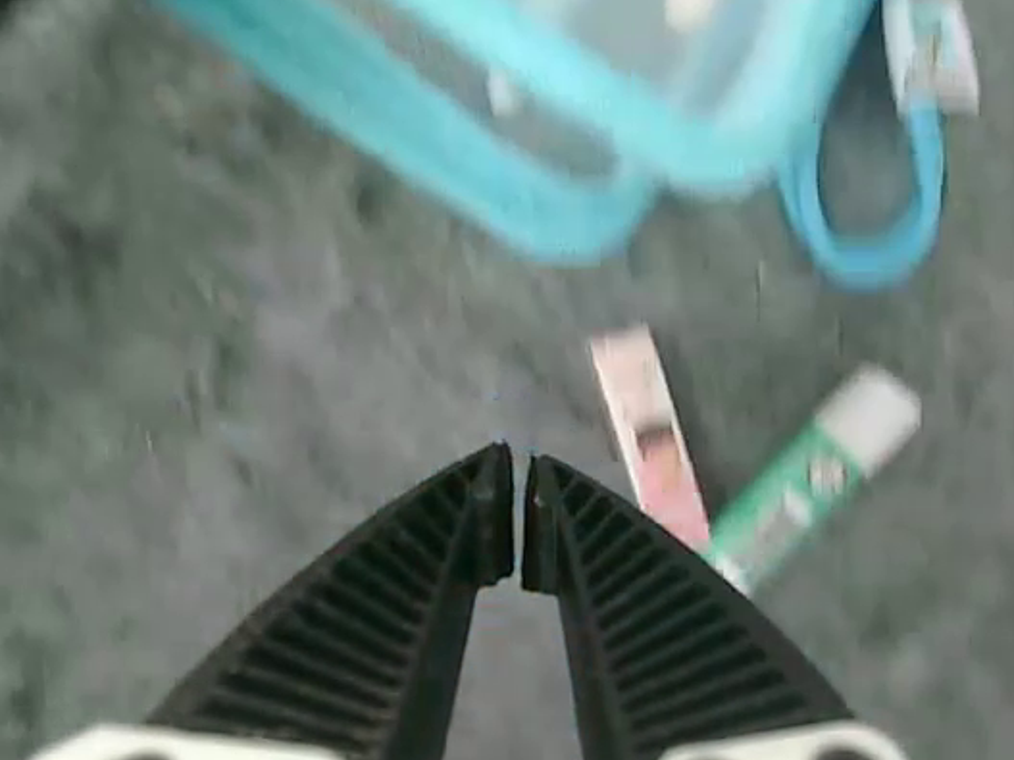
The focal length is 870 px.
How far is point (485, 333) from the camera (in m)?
0.223
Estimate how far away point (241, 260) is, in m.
0.213
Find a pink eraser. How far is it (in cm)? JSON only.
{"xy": [641, 435], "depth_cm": 21.7}
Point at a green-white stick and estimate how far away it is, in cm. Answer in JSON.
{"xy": [801, 464], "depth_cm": 22.3}
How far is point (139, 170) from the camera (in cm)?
20.8
